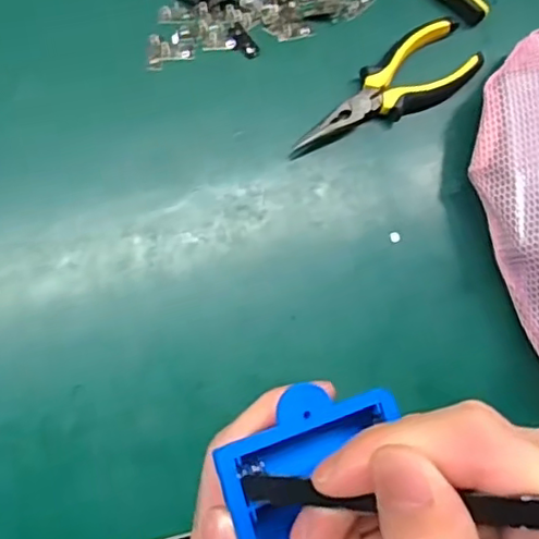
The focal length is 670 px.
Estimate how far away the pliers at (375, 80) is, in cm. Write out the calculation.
Edges: (290, 157), (457, 23)
Physical size parallel to the image plane: about 16.0 cm
Apparent size = sqrt((457 - 290)^2 + (157 - 23)^2) = 214 px
Distance from the camera = focal length * physical size / apparent size = 670 * 16.0 / 214 = 50.1 cm
